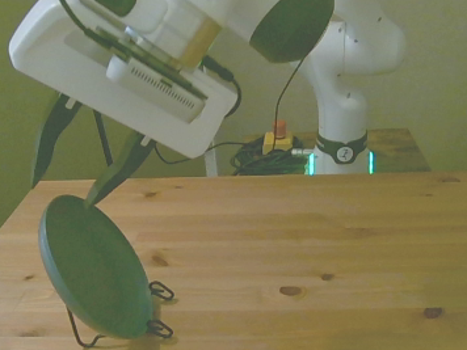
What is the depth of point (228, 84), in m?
0.51
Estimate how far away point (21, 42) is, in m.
0.40
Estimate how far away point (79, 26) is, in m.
0.42
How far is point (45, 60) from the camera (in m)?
0.42
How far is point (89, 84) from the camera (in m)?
0.44
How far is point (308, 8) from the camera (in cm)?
49.2
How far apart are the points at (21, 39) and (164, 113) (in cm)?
13.3
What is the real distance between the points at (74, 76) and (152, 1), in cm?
9.3
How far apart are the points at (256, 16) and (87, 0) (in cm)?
16.7
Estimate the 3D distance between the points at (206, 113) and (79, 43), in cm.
13.1
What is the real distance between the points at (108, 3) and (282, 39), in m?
0.17
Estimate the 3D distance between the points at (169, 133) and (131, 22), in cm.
11.2
